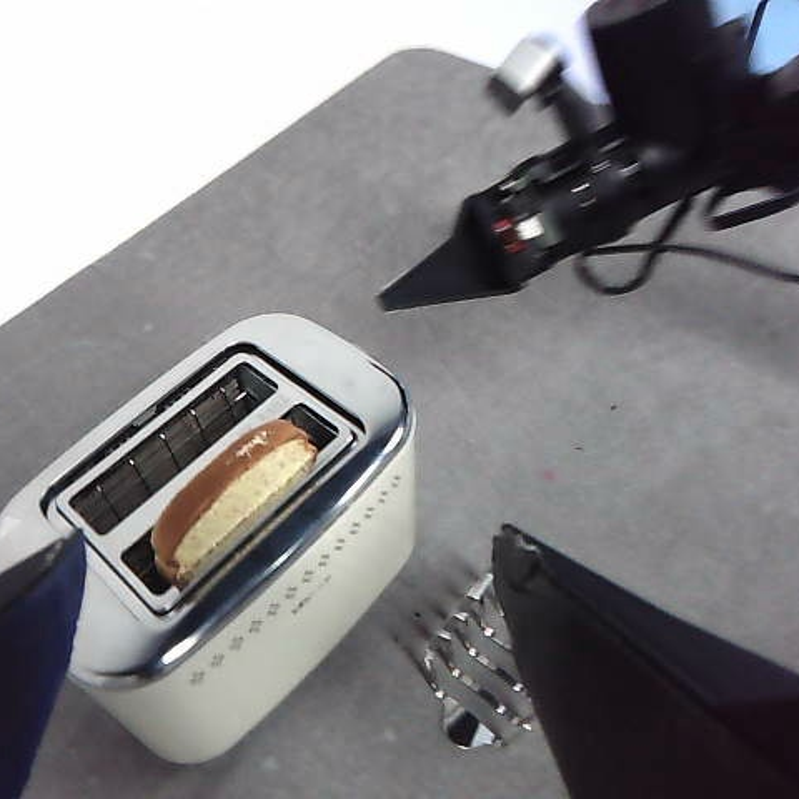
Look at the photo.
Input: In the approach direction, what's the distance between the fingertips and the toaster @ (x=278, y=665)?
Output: 26.7 cm in the pointing direction.
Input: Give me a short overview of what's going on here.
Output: A cream toaster with a slice of bread in one slot sits on a grey tabletop. A black robot arm reaches in from the upper right, and the dark jaws of another gripper show at the lower edges. A shiny metal utensil with curved slats lies near the right jaw.
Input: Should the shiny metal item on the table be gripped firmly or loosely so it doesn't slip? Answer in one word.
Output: Firmly
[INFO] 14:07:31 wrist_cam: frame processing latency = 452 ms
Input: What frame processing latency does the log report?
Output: The log reports a frame processing latency of 452 ms.
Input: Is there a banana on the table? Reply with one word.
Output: No
